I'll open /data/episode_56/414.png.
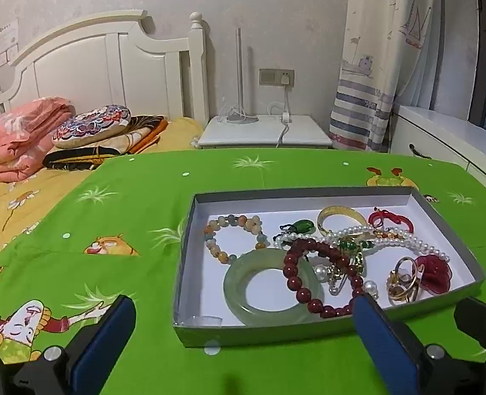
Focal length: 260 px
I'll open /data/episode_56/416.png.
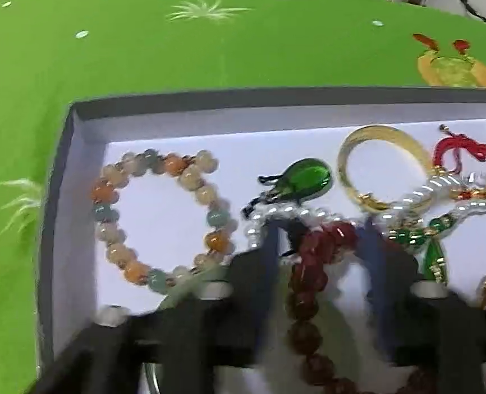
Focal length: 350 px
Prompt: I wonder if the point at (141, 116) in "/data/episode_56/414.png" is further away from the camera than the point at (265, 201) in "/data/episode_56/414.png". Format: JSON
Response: {"estimate": true}

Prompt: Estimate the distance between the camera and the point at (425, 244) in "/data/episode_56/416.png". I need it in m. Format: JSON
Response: {"estimate_m": 0.143}

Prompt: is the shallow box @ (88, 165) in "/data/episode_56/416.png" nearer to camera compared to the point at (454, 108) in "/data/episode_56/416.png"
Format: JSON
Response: {"estimate": true}

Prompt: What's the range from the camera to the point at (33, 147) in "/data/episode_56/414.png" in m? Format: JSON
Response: {"estimate_m": 0.938}

